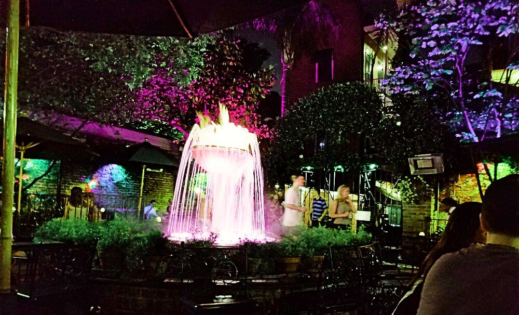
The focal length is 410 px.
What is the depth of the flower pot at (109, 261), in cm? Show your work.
Opposite edges: (99, 260), (123, 260)
Real size ≈ 34.7 cm
Apparent size = 123 − 99 = 24 px
Distance = focal length × real size / apparent size = 410 × 34.7 / 24 = 592.8 cm
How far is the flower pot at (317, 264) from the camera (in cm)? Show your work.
Opposite edges: (316, 255), (316, 271)
Real size ≈ 24.7 cm
Apparent size = 271 − 255 = 16 px
Distance = focal length × real size / apparent size = 410 × 24.7 / 16 = 632.9 cm
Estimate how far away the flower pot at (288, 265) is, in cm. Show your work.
Opposite edges: (278, 261), (300, 261)
Real size ≈ 31.3 cm
Apparent size = 300 − 278 = 22 px
Distance = focal length × real size / apparent size = 410 × 31.3 / 22 = 583.3 cm
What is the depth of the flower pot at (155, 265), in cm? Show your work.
Opposite edges: (144, 265), (167, 265)
Real size ≈ 32.9 cm
Apparent size = 167 − 144 = 23 px
Distance = focal length × real size / apparent size = 410 × 32.9 / 23 = 586.5 cm
